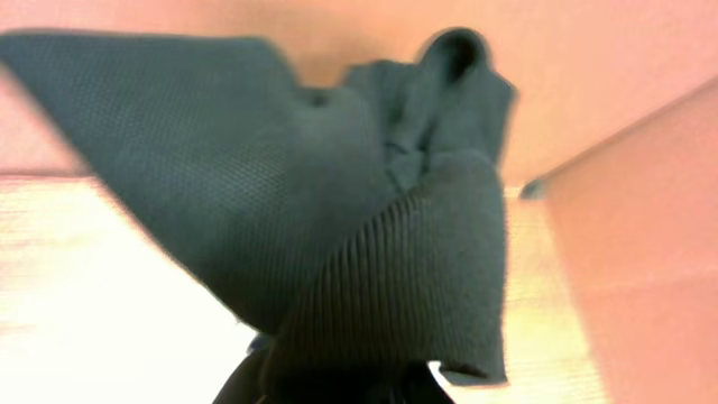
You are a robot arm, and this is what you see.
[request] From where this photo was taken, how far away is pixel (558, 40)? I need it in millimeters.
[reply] I'd say 324 millimeters.
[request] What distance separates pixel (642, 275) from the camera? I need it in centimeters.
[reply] Estimated at 49.2 centimeters.
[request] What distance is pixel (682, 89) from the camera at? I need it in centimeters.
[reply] Looks like 42.7 centimeters.
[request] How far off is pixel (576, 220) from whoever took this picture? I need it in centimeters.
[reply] 58.1 centimeters.
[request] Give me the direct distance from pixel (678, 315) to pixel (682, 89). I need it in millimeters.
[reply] I get 280 millimeters.
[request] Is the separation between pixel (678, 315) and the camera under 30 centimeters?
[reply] No
